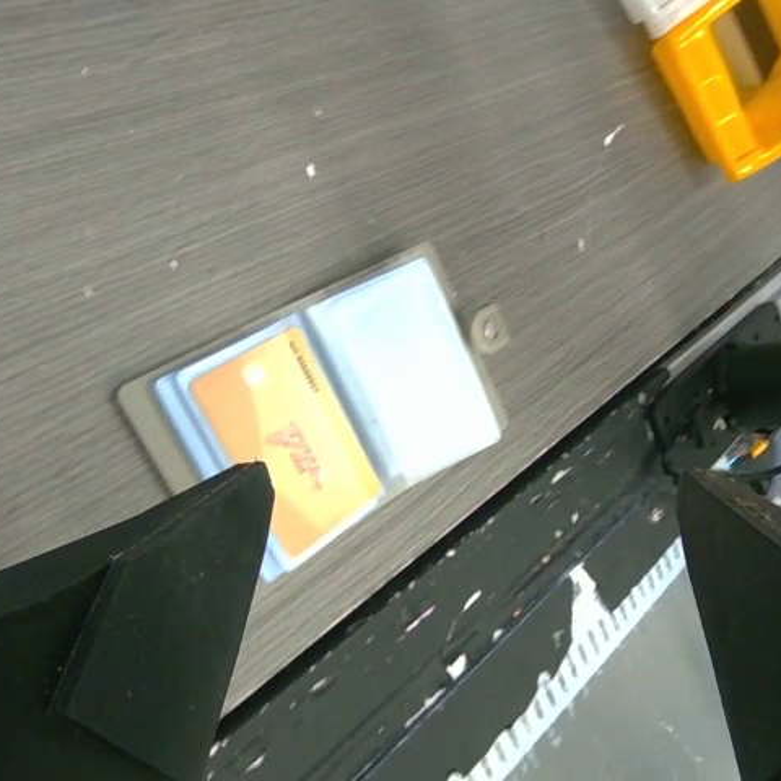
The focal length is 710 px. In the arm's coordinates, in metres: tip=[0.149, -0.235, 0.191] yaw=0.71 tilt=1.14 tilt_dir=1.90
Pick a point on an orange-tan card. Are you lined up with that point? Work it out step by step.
Orange-tan card: at (267, 399)
Going straight down, the gripper lands at: (194, 480)
Offset right in the picture ~ 0.024 m
Offset up in the picture ~ 0.034 m
Picture right, in the arm's axes = (cos(yaw), sin(yaw)) = (cos(0.71), sin(0.71)) = (0.758, 0.652)
Picture up, in the arm's axes = (-sin(yaw), cos(yaw)) = (-0.652, 0.758)
Move = offset right * picture right + offset up * picture up = 0.024 * (0.758, 0.652) + 0.034 * (-0.652, 0.758) = (-0.004, 0.041) m
Goal = tip + move = (0.149, -0.235) + (-0.004, 0.041) = (0.145, -0.194) m
Length of the move = sqrt((-0.004)**2 + 0.041**2) = 0.041 m
Lined up (within 0.02 m)? 0.041 >= 0.02, so no
